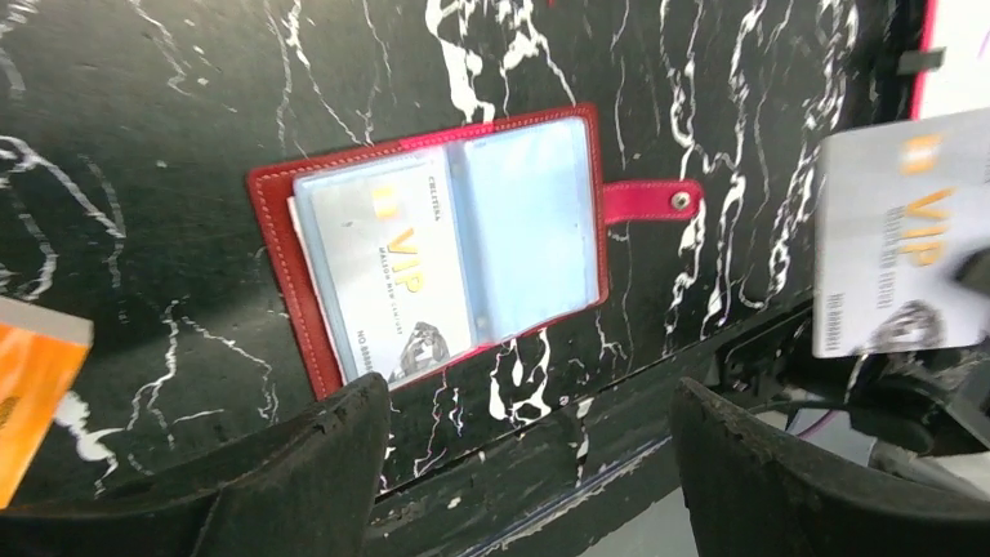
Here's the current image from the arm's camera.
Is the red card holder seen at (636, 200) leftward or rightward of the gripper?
Right

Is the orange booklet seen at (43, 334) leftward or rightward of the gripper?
Left

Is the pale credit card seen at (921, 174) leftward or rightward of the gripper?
Right

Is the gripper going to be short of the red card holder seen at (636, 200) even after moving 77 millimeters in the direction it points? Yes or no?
Yes

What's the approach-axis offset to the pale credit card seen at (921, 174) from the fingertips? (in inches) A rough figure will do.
2 inches

